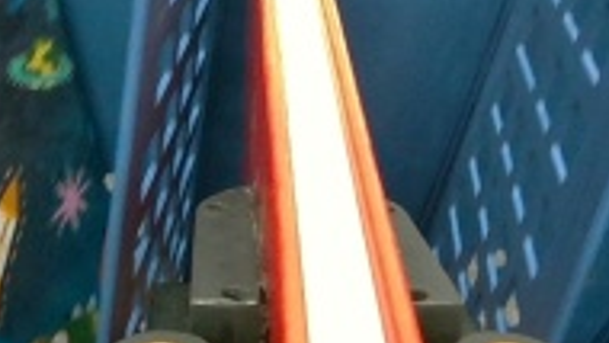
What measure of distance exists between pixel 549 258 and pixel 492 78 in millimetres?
77

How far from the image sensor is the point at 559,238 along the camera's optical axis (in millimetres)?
136

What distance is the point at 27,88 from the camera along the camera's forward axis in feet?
0.626

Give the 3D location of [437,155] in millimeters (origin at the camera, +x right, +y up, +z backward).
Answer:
(41, 5, -227)

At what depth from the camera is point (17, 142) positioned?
189mm

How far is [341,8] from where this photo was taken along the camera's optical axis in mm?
202

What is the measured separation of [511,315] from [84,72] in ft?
0.483

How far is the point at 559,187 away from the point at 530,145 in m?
0.024

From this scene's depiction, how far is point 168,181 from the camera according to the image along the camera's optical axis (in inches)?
6.64

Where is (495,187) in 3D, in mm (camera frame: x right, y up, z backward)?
(48, -4, -181)

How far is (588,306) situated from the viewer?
0.265m

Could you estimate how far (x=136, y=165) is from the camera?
4.74 inches

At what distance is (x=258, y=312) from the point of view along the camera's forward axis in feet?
0.266

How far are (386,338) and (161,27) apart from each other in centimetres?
8.0

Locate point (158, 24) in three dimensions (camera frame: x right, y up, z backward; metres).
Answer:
(-0.026, 0.026, -0.123)

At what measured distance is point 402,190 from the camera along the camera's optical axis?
0.779 ft
